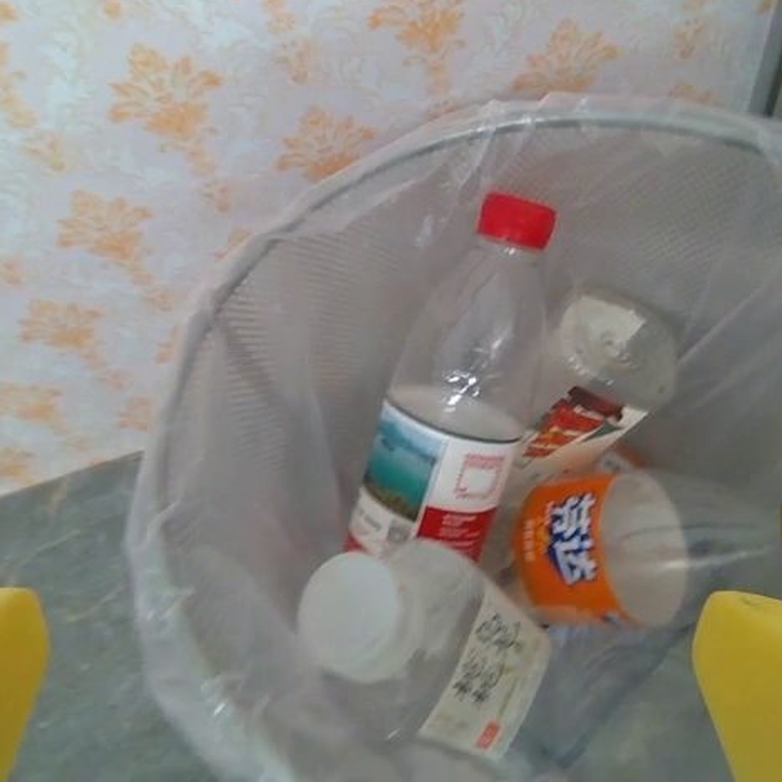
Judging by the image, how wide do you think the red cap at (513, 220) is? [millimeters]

18 millimeters.

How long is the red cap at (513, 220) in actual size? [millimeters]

31 millimeters.

